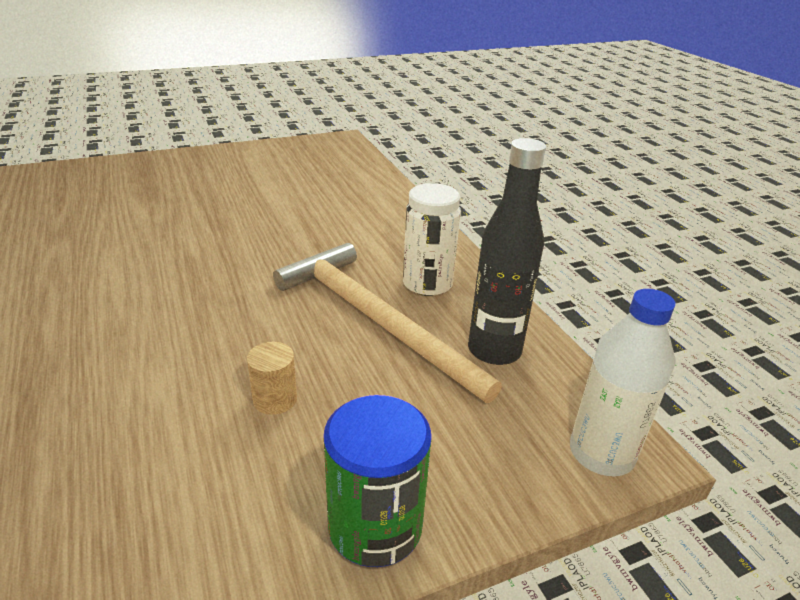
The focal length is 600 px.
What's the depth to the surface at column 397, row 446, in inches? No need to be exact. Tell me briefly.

Somewhere near 16 inches.

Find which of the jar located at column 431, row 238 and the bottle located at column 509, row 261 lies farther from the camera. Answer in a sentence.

The jar is further.

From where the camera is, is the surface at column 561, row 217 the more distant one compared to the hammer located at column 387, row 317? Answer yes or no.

Yes.

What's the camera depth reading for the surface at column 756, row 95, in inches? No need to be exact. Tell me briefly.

174 inches from the camera.

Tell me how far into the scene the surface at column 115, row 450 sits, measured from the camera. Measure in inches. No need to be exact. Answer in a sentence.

The surface at column 115, row 450 sits about 21 inches away.

